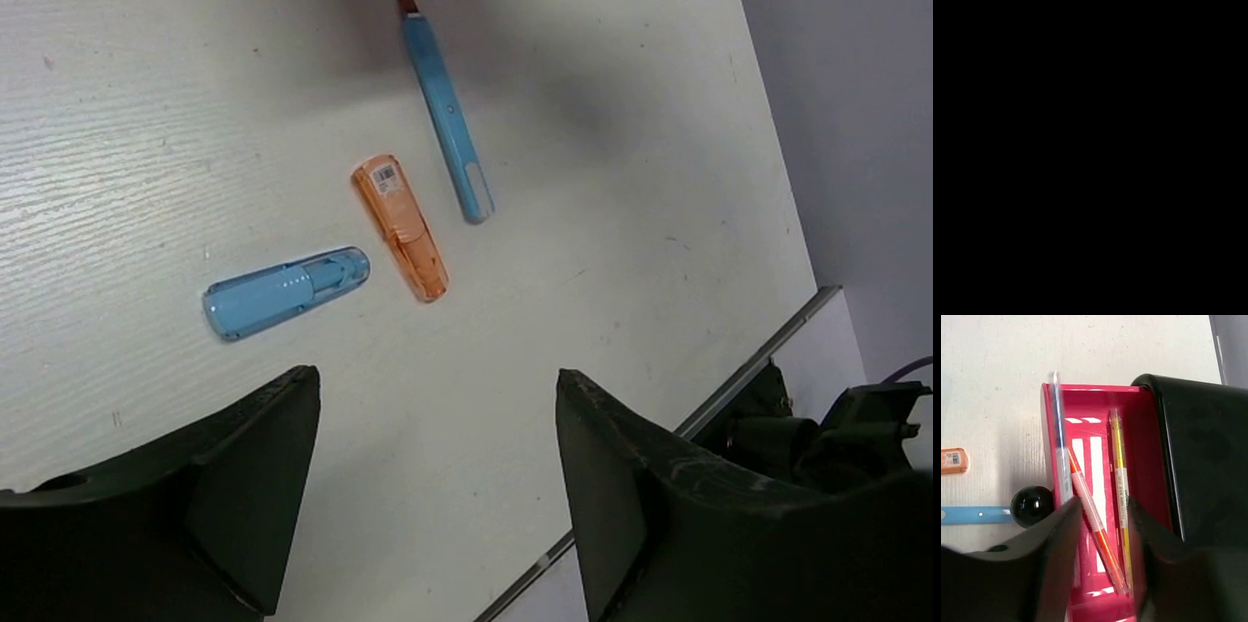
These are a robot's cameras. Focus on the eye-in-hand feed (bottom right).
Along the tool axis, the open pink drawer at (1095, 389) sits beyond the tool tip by 10 centimeters.
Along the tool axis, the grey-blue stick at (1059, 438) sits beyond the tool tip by 5 centimeters.
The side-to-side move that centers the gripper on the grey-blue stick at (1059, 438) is 3 centimeters left.
